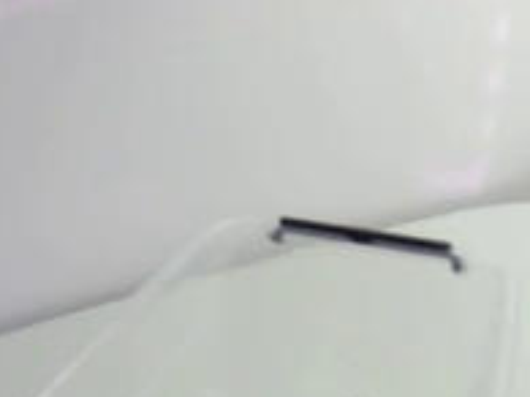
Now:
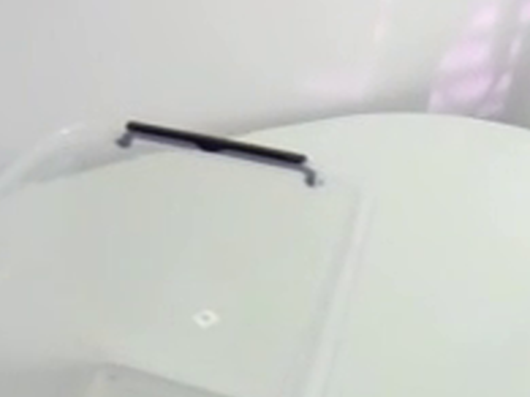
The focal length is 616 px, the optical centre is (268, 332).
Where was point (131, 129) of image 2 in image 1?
[284, 224]
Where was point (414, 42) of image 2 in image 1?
[522, 131]
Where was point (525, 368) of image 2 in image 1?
out of view
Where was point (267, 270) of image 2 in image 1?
[420, 356]
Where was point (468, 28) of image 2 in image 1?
out of view
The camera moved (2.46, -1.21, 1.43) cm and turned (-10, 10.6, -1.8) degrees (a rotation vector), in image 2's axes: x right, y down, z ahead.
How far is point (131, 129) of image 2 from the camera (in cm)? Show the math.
In image 1: (284, 224)
Lens distortion: too large to triangulate
Estimated depth ≈ 33.0 cm
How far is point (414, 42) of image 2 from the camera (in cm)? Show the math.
In image 1: (522, 131)
Lens distortion: too large to triangulate
Estimated depth ≈ 80.1 cm
